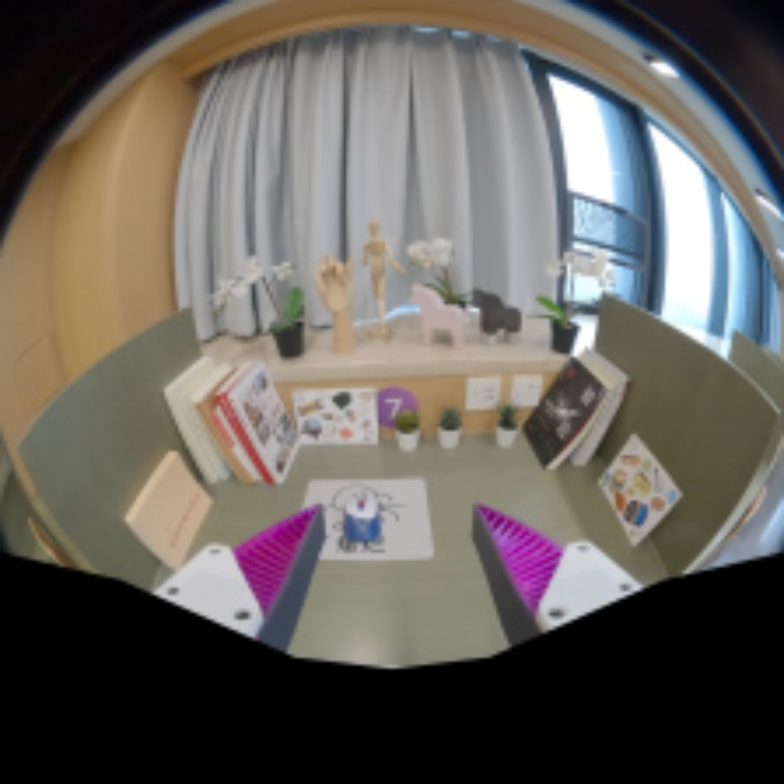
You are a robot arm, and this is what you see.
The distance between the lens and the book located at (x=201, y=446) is 0.60m.
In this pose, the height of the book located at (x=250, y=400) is 0.24m.
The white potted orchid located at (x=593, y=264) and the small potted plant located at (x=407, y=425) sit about 0.59m from each other.
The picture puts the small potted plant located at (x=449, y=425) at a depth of 0.73m.
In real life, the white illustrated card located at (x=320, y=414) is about 0.21m long.
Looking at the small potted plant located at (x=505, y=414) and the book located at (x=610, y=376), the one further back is the small potted plant.
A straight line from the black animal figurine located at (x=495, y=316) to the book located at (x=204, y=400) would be 0.70m long.
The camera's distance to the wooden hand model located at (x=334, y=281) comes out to 0.67m.
